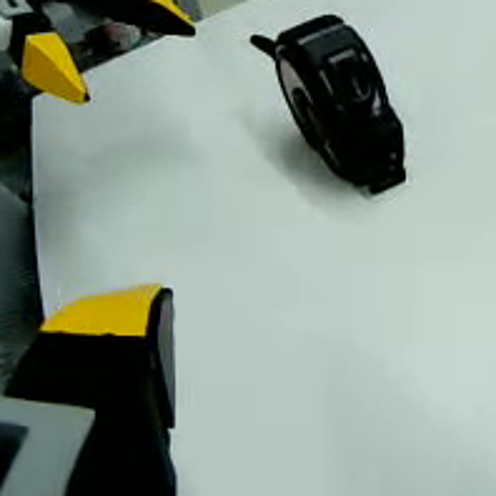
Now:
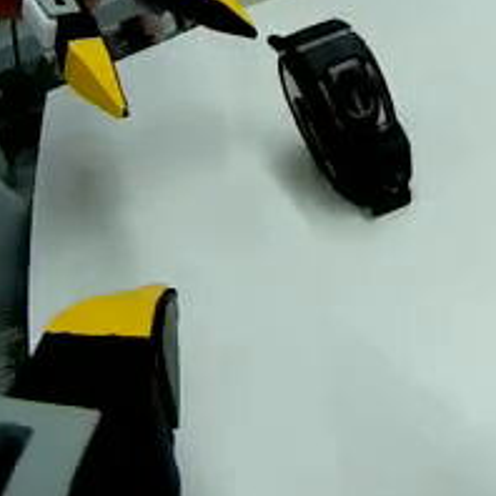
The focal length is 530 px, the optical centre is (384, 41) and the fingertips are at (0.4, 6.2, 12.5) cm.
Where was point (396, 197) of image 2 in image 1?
[393, 175]
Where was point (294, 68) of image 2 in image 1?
[294, 60]
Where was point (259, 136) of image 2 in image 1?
[255, 127]
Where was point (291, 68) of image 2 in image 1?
[291, 60]
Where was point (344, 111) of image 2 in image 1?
[345, 97]
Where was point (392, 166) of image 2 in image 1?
[387, 147]
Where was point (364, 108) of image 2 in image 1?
[362, 94]
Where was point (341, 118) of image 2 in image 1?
[343, 104]
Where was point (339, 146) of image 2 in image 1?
[338, 130]
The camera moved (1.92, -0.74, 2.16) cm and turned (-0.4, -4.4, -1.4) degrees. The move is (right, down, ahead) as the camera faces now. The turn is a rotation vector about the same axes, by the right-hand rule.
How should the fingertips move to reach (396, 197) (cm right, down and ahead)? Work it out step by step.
Same point in image 1: (393, 175)
Lens distortion: small
Corrected for the turn = (393, 175) rotated by (0.4, 4.4, 1.4) degrees = (431, 172)
Shift in x = 431 - 396 = 35 px
Pixels from centre = 431 - 384 = 47 px
Depth = (focal length · move right - pixels from centre · move ahead) / shift = (530 · 1.92 - 47 · 2.16) / 35 = (1017.6 - 101.52) / 35 = 916.08 / 35 = 26.2 cm
Right of the camera ≈ 0.6 cm
Down from the camera ≈ 8.0 cm
Offset = (right, down, depth) - fingertips = (0.6, 8.0, 26.2) - (0.4, 6.2, 12.5) = (0.2, 1.8, 13.7) cm
If I closed now, would that point be between the fingertips? no
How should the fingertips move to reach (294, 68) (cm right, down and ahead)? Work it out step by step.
Same point in image 1: (294, 60)
Lens distortion: small
Corrected for the turn = (294, 60) rotated by (0.4, 4.4, 1.4) degrees = (335, 54)
Shift in x = 335 - 294 = 41 px
Pixels from centre = 335 - 384 = -49 px
Depth = (focal length · move right - pixels from centre · move ahead) / shift = (530 · 1.92 - (-49) · 2.16) / 41 = (1017.6 - (-105.84)) / 41 = 1123.44 / 41 = 27.4 cm
Right of the camera = (x - centre x) · depth / focal length = (294 - 384) · 27.4 / 530 = -4.7 cm
Down from the camera = (y - centre y) · depth / focal length = (68 - 41) · 27.4 / 530 = 1.4 cm
Offset = (right, down, depth) - fingertips = (-4.7, 1.4, 27.4) - (0.4, 6.2, 12.5) = (-5.1, -4.8, 14.9) cm
If I closed now, would that point be between the fingertips? no
